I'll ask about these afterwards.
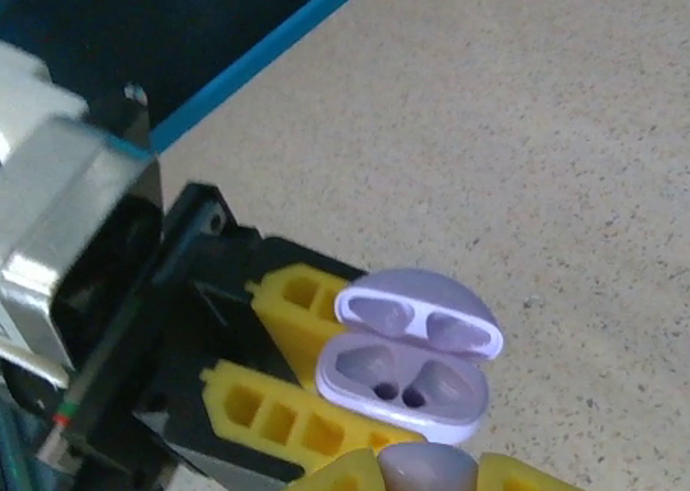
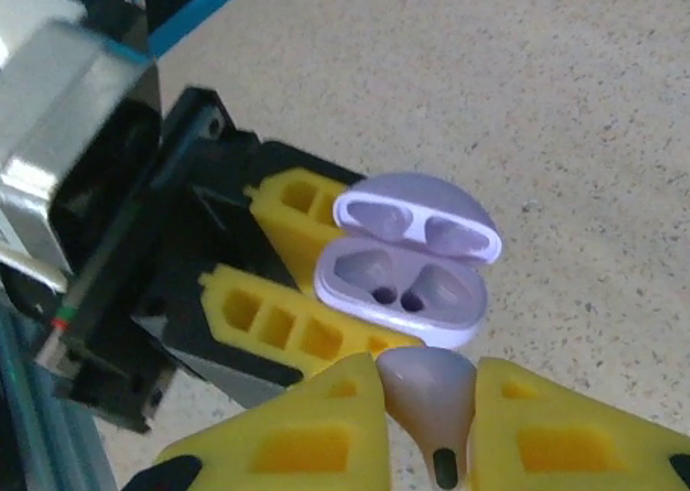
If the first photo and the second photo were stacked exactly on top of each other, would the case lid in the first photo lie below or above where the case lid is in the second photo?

Below.

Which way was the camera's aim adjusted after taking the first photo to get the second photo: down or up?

Down.

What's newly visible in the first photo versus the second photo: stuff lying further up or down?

Up.

